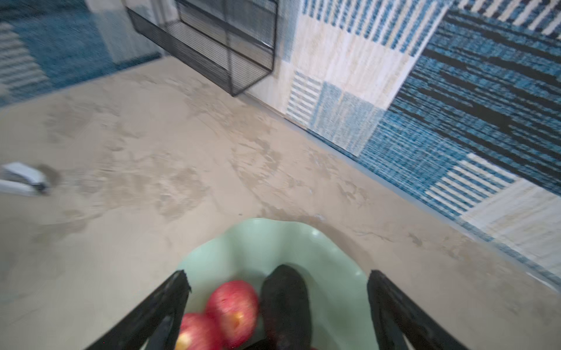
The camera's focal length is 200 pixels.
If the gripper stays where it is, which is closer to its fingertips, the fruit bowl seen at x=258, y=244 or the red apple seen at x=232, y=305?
The red apple
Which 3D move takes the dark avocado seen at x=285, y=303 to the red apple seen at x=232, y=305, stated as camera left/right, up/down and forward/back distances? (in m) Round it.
0.05 metres to the left, 0.00 metres down and 0.00 metres forward
